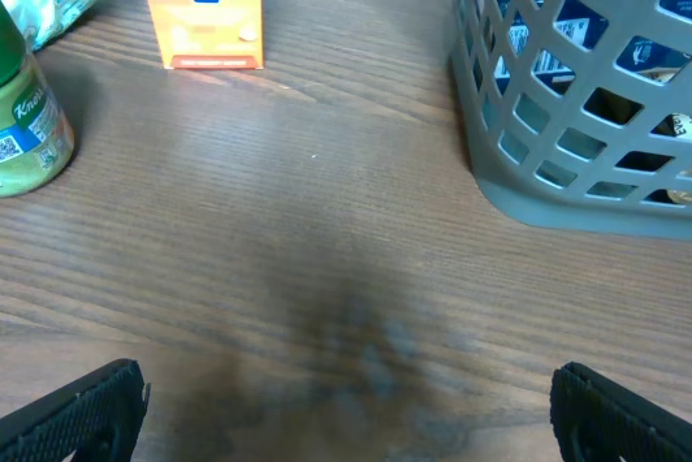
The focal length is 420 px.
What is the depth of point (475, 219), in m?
0.255
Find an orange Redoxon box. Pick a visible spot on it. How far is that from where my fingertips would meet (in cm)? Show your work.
Where the fingertips would meet: at (342, 384), depth ≈ 9.5 cm
Orange Redoxon box: at (208, 30), depth ≈ 27.0 cm
Ahead = object depth − fingertip depth = 27.0 − 9.5 = 17.5 cm
Right of the fingertips ≈ -8.8 cm
Down from the fingertips ≈ -16.5 cm
Total distance = √(ahead² + right² + down²) = √(17.5² + (-8.8)² + (-16.5)²) = 25.6 cm
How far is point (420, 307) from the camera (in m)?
0.217
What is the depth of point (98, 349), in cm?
18.4
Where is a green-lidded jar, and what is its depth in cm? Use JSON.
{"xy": [0, 137], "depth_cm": 19.1}
